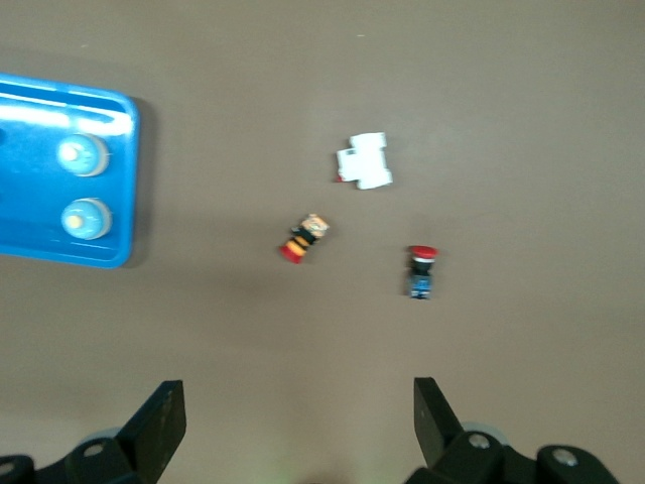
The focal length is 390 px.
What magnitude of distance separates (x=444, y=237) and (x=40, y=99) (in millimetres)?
651

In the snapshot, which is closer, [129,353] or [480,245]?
[480,245]

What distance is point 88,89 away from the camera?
21.74 inches

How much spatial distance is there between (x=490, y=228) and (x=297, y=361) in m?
0.379

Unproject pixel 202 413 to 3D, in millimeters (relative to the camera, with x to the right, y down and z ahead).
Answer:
(-214, 297, 677)

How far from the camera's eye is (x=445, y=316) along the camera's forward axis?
636 millimetres

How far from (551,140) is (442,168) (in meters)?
0.167

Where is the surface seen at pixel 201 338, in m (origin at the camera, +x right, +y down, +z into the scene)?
(-0.207, 0.158, 0.650)

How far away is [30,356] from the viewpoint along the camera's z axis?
662mm

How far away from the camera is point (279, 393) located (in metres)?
0.667

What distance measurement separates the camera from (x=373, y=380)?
0.660 m

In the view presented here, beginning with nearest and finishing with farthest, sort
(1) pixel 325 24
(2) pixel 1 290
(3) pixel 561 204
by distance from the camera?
(1) pixel 325 24, (3) pixel 561 204, (2) pixel 1 290

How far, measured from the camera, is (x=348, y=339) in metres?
0.646

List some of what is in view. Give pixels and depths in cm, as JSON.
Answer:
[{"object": "bells", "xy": [81, 154], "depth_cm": 55.7}, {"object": "tray", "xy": [119, 182], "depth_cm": 60.1}]

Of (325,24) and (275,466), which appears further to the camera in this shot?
(275,466)

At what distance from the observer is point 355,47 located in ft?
1.849

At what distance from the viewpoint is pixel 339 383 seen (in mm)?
662
